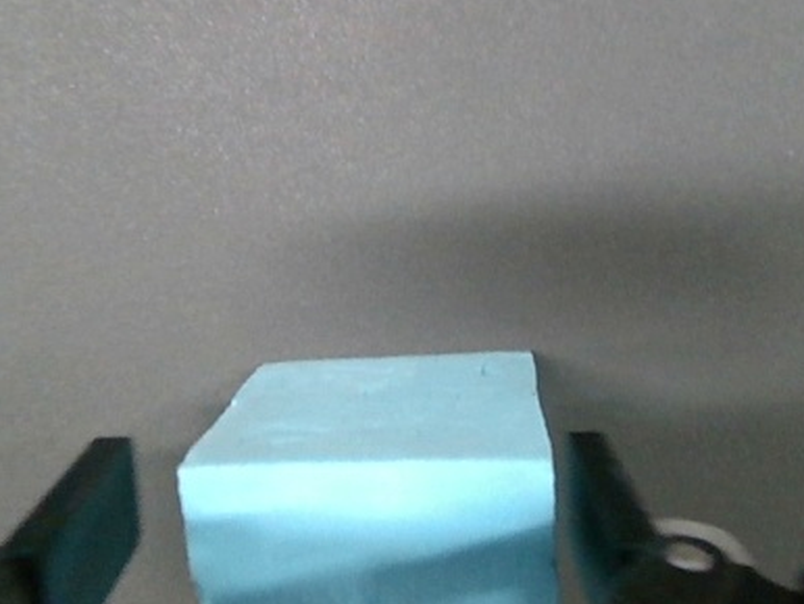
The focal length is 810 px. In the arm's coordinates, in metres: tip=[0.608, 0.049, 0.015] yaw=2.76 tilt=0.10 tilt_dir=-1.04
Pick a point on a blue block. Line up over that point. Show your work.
Blue block: pixel (378, 511)
Going straight down, the gripper lands at: (353, 493)
Error right in the image ≈ 0.010 m
Error up in the image ≈ 0.016 m (measured in the arm's xy plane; from this camera angle, the point appears below the landing spot)
Image right, in the arm's axes = (cos(yaw), sin(yaw)) = (cos(2.76), sin(2.76)) = (-0.928, 0.372)
Image up, in the arm's axes = (-sin(yaw), cos(yaw)) = (-0.372, -0.928)
Move = error right · image right + error up · image up = 0.010 · (-0.928, 0.372) + 0.016 · (-0.372, -0.928) = (-0.015, -0.011) m
Goal = tip + move = (0.608, 0.049) + (-0.015, -0.011) = (0.593, 0.038) m
Length of the move = √((-0.015)² + (-0.011)²) = 0.019 m
Lined up before moving (within 0.02 m)? 0.019 < 0.02, so yes
